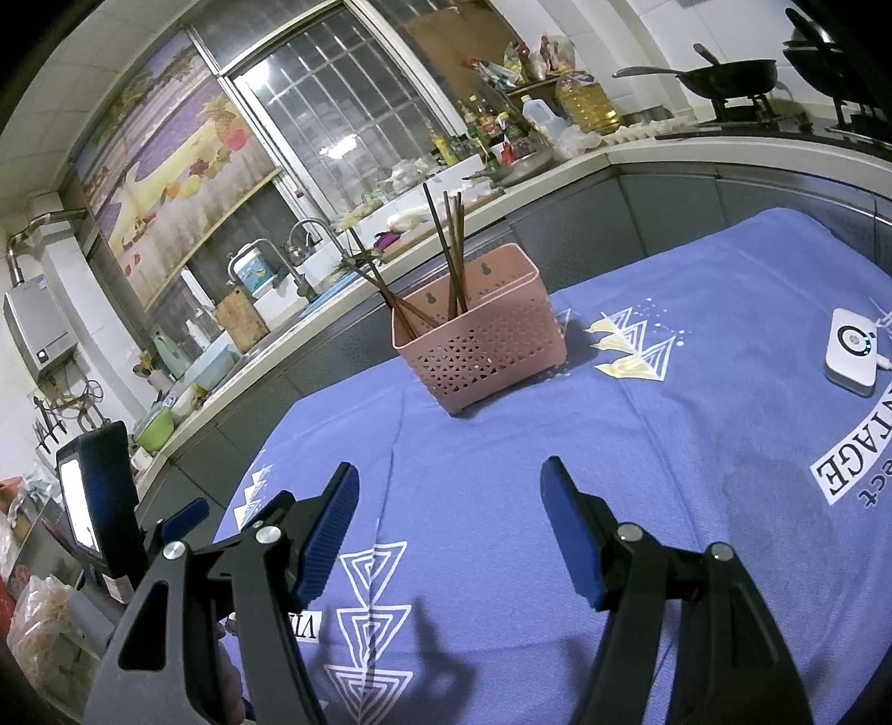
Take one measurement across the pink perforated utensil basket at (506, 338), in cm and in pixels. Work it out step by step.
Actual span ≈ 15.7 cm
Edge pixels: (406, 361), (547, 296)
Span in the image = sqrt((547 - 406)^2 + (361 - 296)^2) = 155 px
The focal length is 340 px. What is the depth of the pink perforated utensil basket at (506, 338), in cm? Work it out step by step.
Depth = focal length * actual span / span in the image = 340 * 15.7 / 155 = 34.4 cm
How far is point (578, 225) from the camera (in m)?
0.84
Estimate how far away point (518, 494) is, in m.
0.27
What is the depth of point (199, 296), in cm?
129.2
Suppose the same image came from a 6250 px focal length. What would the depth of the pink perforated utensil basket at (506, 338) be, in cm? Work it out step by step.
Depth = focal length * actual span / span in the image = 6250 * 15.7 / 155 = 633.1 cm
